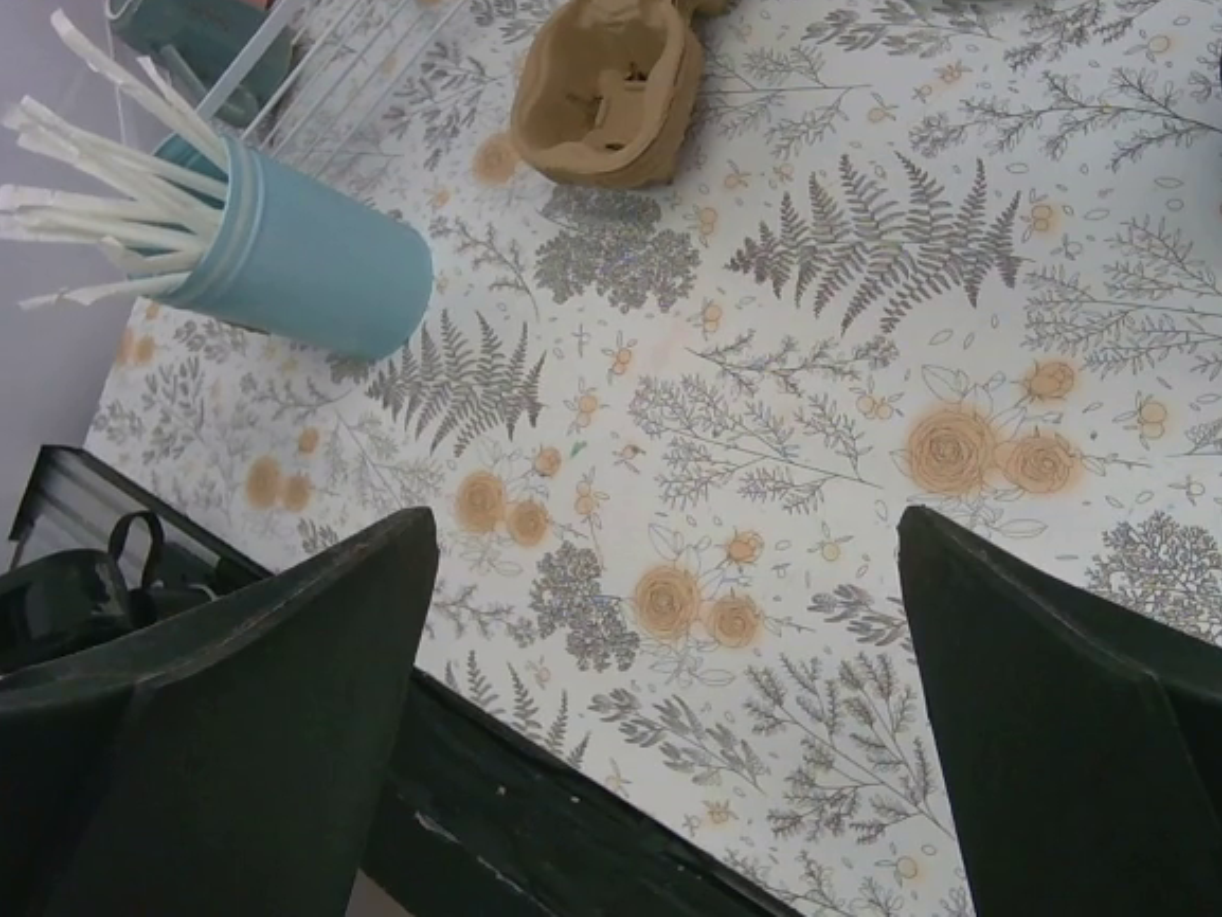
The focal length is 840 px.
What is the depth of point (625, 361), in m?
0.500
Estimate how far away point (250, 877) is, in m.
0.085
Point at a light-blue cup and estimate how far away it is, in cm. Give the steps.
Pixel: (306, 265)
Edge pixels: (279, 334), (337, 193)
Apparent size = √((337 − 279)² + (334 − 193)²) = 152 px
True size ≈ 9.7 cm
Distance from the camera = focal length × true size ÷ apparent size = 840 × 9.7 ÷ 152 = 53.6 cm
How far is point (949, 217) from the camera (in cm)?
42.4
